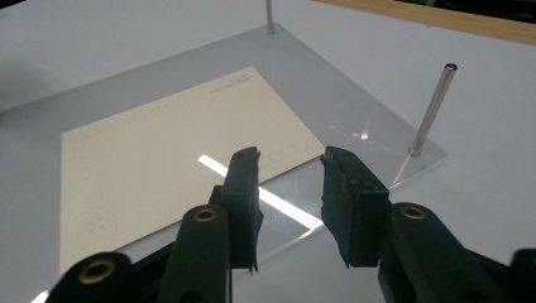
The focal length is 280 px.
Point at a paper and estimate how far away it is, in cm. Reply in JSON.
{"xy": [137, 179], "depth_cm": 20.1}
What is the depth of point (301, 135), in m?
0.217
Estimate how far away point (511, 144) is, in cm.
19.6
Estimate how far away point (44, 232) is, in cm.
17.9
